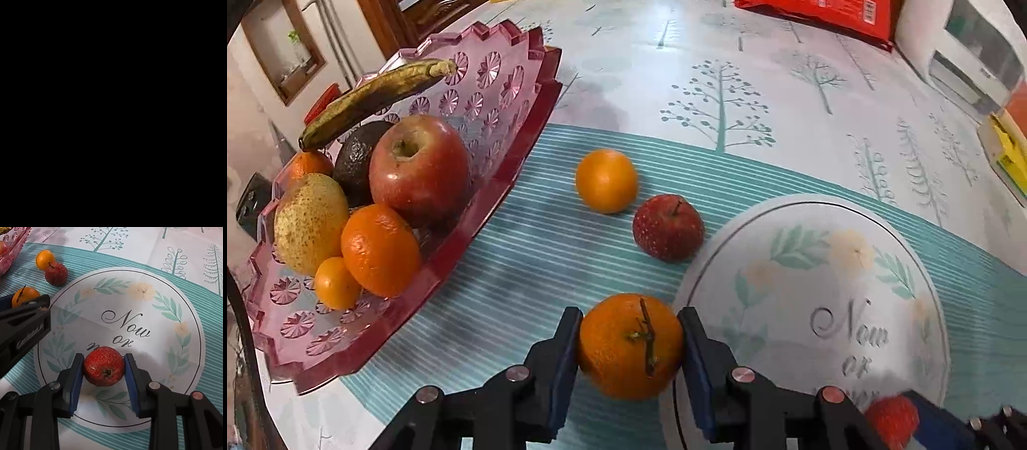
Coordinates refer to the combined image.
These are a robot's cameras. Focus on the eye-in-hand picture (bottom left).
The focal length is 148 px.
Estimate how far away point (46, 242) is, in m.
0.259
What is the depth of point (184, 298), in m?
0.171
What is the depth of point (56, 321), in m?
0.176
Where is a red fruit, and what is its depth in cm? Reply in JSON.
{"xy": [103, 366], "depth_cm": 10.3}
